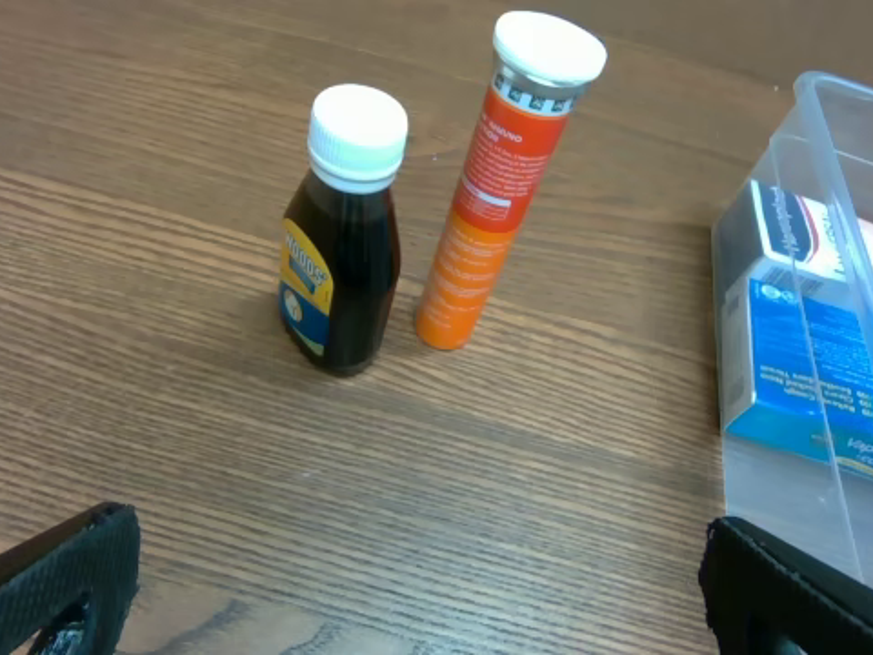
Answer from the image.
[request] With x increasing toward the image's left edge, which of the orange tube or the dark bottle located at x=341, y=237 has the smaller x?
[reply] The orange tube.
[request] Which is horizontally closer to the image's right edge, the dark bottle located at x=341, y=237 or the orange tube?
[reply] The orange tube.
